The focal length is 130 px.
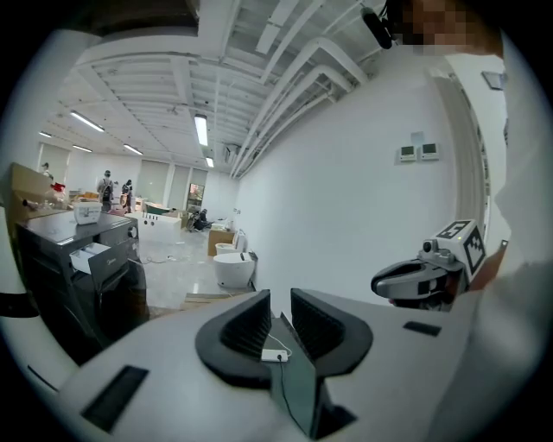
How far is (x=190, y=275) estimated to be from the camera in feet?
6.012

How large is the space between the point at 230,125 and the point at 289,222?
2283mm

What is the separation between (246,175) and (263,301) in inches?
164.35

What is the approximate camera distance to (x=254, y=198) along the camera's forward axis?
8.788 ft

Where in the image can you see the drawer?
(89,256)

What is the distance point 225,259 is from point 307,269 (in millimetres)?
1385

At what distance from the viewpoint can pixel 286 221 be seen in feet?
4.618

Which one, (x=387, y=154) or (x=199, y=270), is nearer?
(x=387, y=154)

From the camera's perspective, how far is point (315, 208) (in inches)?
40.12

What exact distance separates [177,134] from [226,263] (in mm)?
3456

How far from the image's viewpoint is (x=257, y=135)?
6.323ft

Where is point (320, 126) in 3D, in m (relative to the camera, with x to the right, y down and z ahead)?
(0.388, -0.959, 1.064)

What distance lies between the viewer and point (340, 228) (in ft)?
2.545

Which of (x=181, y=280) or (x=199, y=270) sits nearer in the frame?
(x=181, y=280)

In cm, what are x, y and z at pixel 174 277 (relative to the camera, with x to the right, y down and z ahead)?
(-164.5, 82.6, 164.1)

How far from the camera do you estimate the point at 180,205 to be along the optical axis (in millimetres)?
4302

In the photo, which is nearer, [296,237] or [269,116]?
[296,237]

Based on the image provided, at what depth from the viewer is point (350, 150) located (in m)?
0.751
